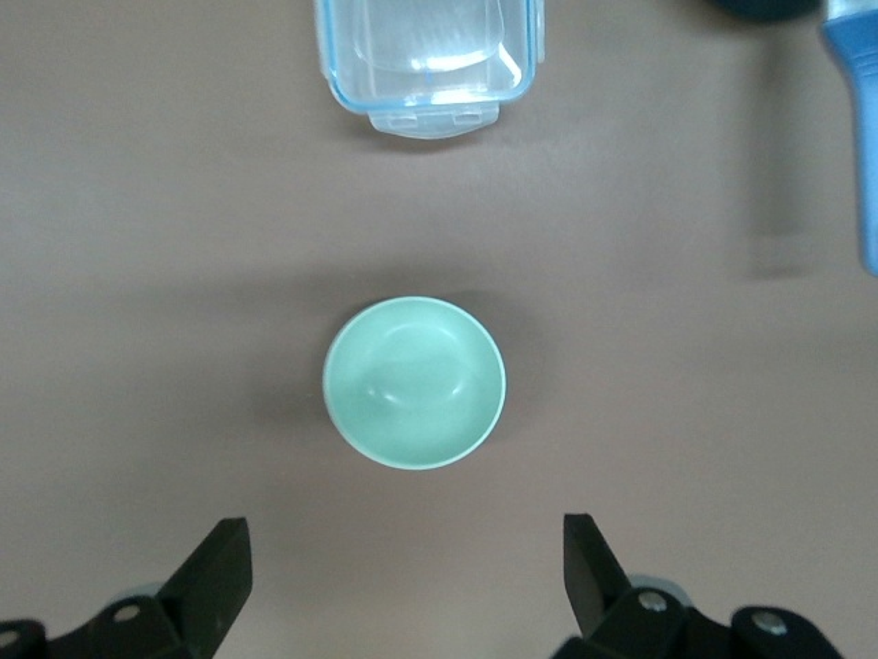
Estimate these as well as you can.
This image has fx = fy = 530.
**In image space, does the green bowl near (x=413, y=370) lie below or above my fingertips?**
above

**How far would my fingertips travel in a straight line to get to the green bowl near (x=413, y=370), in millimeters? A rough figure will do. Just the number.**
273

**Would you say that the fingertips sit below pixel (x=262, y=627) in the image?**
no

